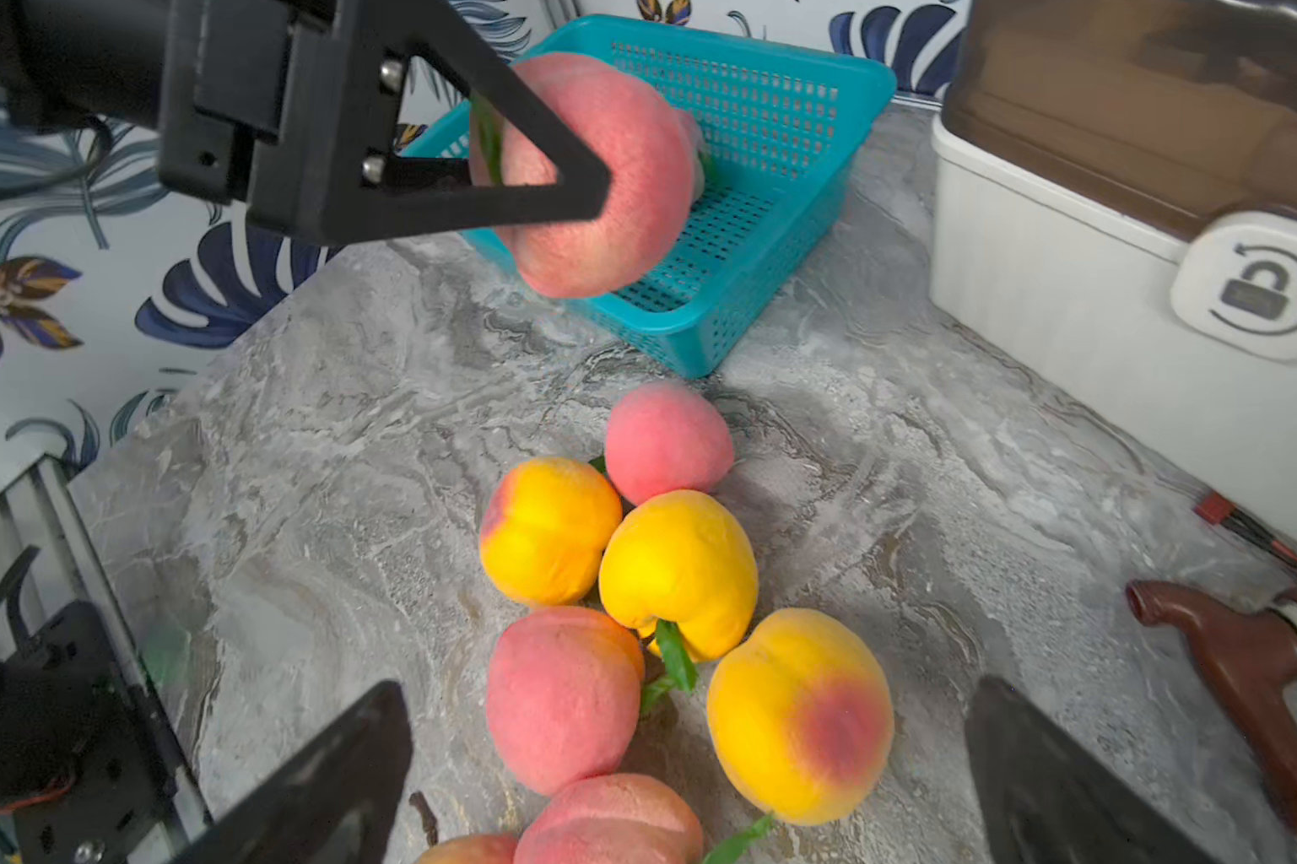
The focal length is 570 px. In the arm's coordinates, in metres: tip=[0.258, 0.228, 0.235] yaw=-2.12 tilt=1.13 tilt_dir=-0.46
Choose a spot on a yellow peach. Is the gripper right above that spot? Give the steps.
Yellow peach: at (800, 720)
Going straight down, the gripper lands at: (776, 796)
Error right in the image ≈ 0.013 m
Error up in the image ≈ 0.023 m
Image right, in the arm's axes = (cos(yaw), sin(yaw)) = (cos(-2.12), sin(-2.12)) = (-0.522, -0.853)
Image up, in the arm's axes = (-sin(yaw), cos(yaw)) = (0.853, -0.522)
Move = error right * image right + error up * image up = 0.013 * (-0.522, -0.853) + 0.023 * (0.853, -0.522) = (0.013, -0.023) m
Target = tip + move = (0.258, 0.228) + (0.013, -0.023) = (0.271, 0.205) m
Length of the move = sqrt(0.013^2 + (-0.023)^2) = 0.026 m
Lined up (within 0.02 m)? 0.026 >= 0.02, so no
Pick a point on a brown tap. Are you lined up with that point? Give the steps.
Brown tap: at (1276, 666)
Going straight down, the gripper lands at: (776, 796)
Error right in the image ≈ 0.211 m
Error up in the image ≈ 0.044 m
Image right, in the arm's axes = (cos(yaw), sin(yaw)) = (cos(-2.12), sin(-2.12)) = (-0.522, -0.853)
Image up, in the arm's axes = (-sin(yaw), cos(yaw)) = (0.853, -0.522)
Move = error right * image right + error up * image up = 0.211 * (-0.522, -0.853) + 0.044 * (0.853, -0.522) = (-0.073, -0.203) m
Target = tip + move = (0.258, 0.228) + (-0.073, -0.203) = (0.185, 0.025) m
Length of the move = sqrt((-0.073)^2 + (-0.203)^2) = 0.216 m
Lined up (within 0.02 m)? 0.216 >= 0.02, so no
